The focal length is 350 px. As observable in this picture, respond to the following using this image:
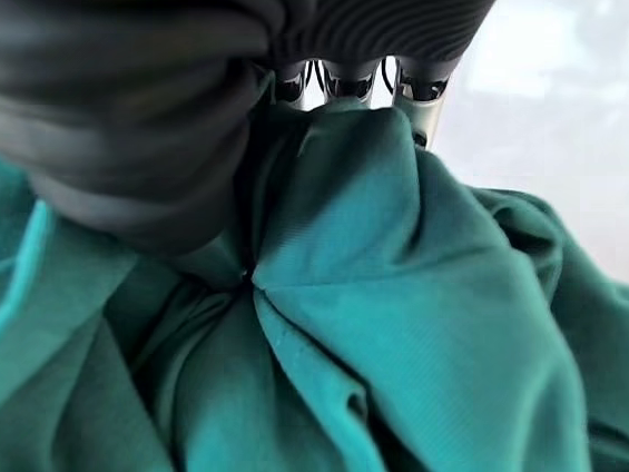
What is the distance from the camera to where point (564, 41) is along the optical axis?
15.75 inches

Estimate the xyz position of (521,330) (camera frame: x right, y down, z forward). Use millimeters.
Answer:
(40, 18, 68)

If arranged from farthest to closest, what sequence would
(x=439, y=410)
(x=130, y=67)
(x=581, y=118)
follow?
1. (x=581, y=118)
2. (x=439, y=410)
3. (x=130, y=67)

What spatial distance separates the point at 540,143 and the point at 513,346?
0.446m

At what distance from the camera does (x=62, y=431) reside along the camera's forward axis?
0.062 m

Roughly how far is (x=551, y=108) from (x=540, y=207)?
0.413 m

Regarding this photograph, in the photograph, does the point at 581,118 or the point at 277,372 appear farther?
the point at 581,118

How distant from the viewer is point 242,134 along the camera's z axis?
0.226 feet

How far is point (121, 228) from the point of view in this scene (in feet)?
0.204

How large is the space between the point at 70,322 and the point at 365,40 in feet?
0.255

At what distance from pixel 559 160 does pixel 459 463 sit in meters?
0.458

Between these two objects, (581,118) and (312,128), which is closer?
(312,128)

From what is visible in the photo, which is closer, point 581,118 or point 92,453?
point 92,453

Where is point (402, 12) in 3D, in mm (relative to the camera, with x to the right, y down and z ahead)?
(16, -40, 65)

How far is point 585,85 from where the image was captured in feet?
1.294

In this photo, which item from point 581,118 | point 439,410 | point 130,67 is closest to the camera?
point 130,67

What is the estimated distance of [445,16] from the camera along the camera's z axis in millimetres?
67

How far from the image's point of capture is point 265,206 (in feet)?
0.262

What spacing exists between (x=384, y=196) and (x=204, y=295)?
0.158ft

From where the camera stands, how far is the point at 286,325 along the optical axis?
0.076 meters

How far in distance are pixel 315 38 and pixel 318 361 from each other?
0.213 feet

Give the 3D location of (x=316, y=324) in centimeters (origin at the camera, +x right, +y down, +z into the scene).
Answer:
(0.0, 1.9, 7.3)

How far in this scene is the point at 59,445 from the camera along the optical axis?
6.0 centimetres
